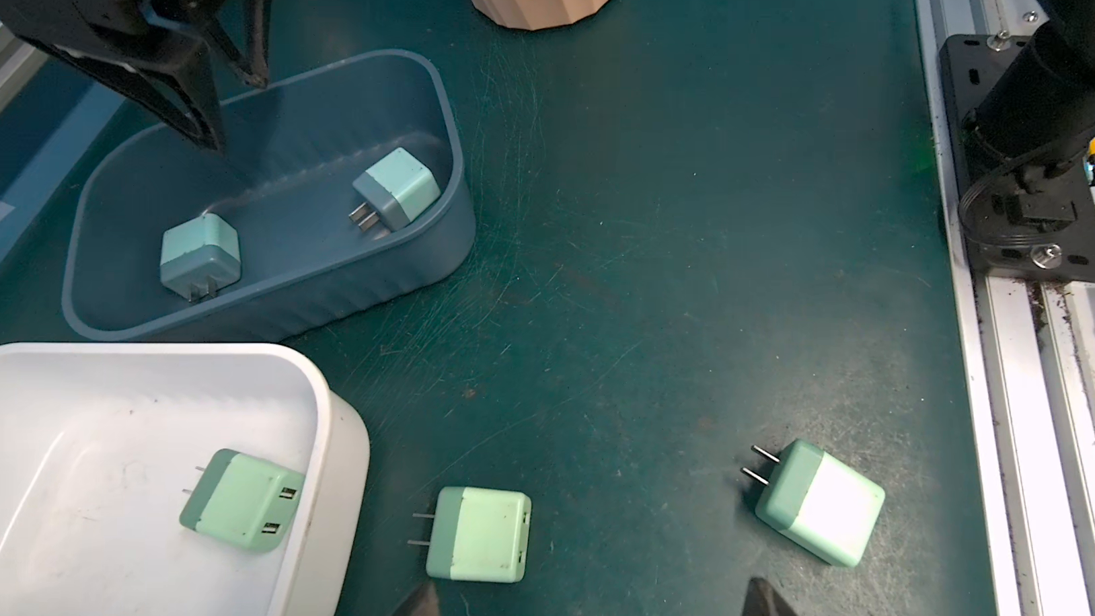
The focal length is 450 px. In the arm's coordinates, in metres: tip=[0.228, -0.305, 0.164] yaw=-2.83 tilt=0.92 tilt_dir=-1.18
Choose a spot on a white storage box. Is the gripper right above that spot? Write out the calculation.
White storage box: at (103, 603)
Where the gripper would land: (624, 566)
Offset right in the image ≈ -0.287 m
Offset up in the image ≈ -0.016 m
Image right, in the arm's axes = (cos(yaw), sin(yaw)) = (cos(-2.83), sin(-2.83)) = (-0.952, -0.307)
Image up, in the arm's axes = (-sin(yaw), cos(yaw)) = (0.307, -0.952)
Move = offset right * image right + offset up * image up = -0.287 * (-0.952, -0.307) + (-0.016) * (0.307, -0.952) = (0.268, 0.103) m
New position = tip + move = (0.228, -0.305) + (0.268, 0.103) = (0.496, -0.202) m
Distance to move = sqrt(0.268^2 + 0.103^2) = 0.287 m
Lined up (within 0.02 m)? 0.287 >= 0.02, so no
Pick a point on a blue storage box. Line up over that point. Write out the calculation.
Blue storage box: at (309, 130)
Where the gripper would land: (624, 566)
Offset right in the image ≈ -0.223 m
Offset up in the image ≈ 0.274 m
Image right, in the arm's axes = (cos(yaw), sin(yaw)) = (cos(-2.83), sin(-2.83)) = (-0.952, -0.307)
Image up, in the arm's axes = (-sin(yaw), cos(yaw)) = (0.307, -0.952)
Move = offset right * image right + offset up * image up = -0.223 * (-0.952, -0.307) + 0.274 * (0.307, -0.952) = (0.296, -0.192) m
New position = tip + move = (0.228, -0.305) + (0.296, -0.192) = (0.524, -0.497) m
Distance to move = sqrt(0.296^2 + (-0.192)^2) = 0.353 m
Lined up already (within 0.02 m)? 0.353 >= 0.02, so no
